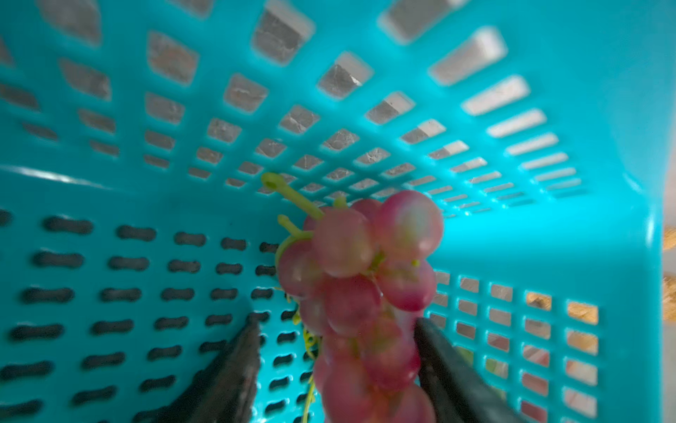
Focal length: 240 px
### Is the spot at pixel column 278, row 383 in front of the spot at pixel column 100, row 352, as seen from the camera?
Nope

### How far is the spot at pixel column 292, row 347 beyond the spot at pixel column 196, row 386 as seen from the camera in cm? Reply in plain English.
In this image, the spot at pixel column 292, row 347 is behind the spot at pixel column 196, row 386 by roughly 4.5 cm.

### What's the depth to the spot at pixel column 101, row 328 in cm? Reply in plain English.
Along the camera's viewing axis, the spot at pixel column 101, row 328 is 6.9 cm out.

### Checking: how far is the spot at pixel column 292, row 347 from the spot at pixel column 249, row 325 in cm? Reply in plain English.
The distance separating the spot at pixel column 292, row 347 and the spot at pixel column 249, row 325 is roughly 2.9 cm.

